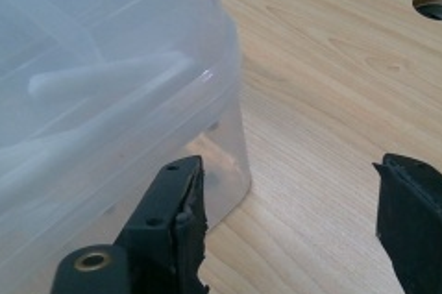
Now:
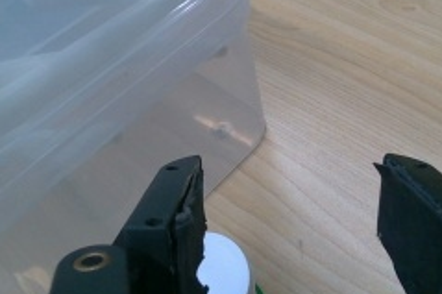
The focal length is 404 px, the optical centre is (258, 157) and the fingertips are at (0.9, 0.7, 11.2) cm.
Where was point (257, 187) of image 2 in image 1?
[240, 242]
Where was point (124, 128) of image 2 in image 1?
[120, 200]
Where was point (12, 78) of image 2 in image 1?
[15, 165]
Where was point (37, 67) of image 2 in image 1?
[40, 154]
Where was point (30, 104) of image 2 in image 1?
[32, 187]
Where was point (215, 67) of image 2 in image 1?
[207, 137]
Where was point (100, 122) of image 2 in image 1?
[98, 198]
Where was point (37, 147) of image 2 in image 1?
[38, 223]
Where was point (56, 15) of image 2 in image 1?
[60, 105]
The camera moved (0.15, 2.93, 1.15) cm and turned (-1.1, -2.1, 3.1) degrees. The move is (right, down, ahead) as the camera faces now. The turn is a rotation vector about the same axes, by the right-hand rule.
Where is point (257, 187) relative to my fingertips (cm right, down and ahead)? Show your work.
Same point in image 1: (240, 242)
Lens distortion: small
Without the rotation = (240, 242) rotated by (1.1, 2.1, -3.1) degrees = (259, 234)
Parallax in y = 234 - 187 = 47 px
Pixels from centre = 234 - 157 = 77 px
Depth = (focal length × move down - pixels from centre × move ahead) / parallax = (404 × 2.93 - 77 × 1.15) / 47 = (1183.72 - 88.55) / 47 = 1095.17 / 47 = 23.3 cm
Right of the camera = (x - centre x) × depth / focal length = (257 - 258) × 23.3 / 404 = -0.1 cm
Down from the camera = (y - centre y) × depth / focal length = (187 - 157) × 23.3 / 404 = 1.7 cm
Offset = (right, down, depth) - fingertips = (-0.1, 1.7, 23.3) - (0.9, 0.7, 11.2) = (-1.0, 1.0, 12.1) cm
Between the fingers? no
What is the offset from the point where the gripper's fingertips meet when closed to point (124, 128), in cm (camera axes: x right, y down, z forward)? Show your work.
Same point in image 1: (120, 200)
Lens distortion: small
Without the rotation = (120, 200) rotated by (1.1, 2.1, -3.1) degrees = (139, 199)
Parallax in y = 199 - 128 = 71 px
Pixels from centre = 199 - 157 = 42 px
Depth = (focal length × move down - pixels from centre × move ahead) / parallax = (404 × 2.93 - 42 × 1.15) / 71 = (1183.72 - 48.3) / 71 = 1135.42 / 71 = 16.0 cm
Right of the camera = (x - centre x) × depth / focal length = (124 - 258) × 16.0 / 404 = -5.3 cm
Down from the camera = (y - centre y) × depth / focal length = (128 - 157) × 16.0 / 404 = -1.1 cm
Offset = (right, down, depth) - fingertips = (-5.3, -1.1, 16.0) - (0.9, 0.7, 11.2) = (-6.2, -1.8, 4.8) cm
Between the fingers? no
